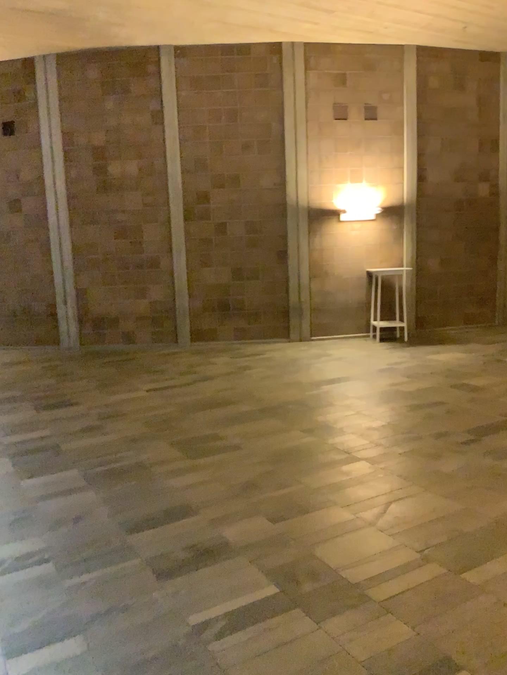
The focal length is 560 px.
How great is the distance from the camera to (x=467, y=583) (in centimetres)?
258

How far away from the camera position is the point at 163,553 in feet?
9.61

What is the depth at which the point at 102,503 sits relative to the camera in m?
3.54

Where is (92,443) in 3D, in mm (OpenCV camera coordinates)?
(-1320, 933, 4656)

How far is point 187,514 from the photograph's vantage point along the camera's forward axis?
335 centimetres

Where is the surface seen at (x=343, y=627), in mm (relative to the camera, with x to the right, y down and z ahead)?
(373, 1224, 2318)

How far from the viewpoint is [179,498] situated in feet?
11.7

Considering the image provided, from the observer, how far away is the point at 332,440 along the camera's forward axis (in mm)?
4539

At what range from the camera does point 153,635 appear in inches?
90.9

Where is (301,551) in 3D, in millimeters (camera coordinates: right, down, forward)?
(250, 1138, 2900)

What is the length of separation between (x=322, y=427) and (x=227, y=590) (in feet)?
7.94

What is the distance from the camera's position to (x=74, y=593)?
8.61 ft

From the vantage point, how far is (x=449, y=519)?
3.19 m

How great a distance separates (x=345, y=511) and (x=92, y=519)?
150 cm

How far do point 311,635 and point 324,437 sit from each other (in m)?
2.39
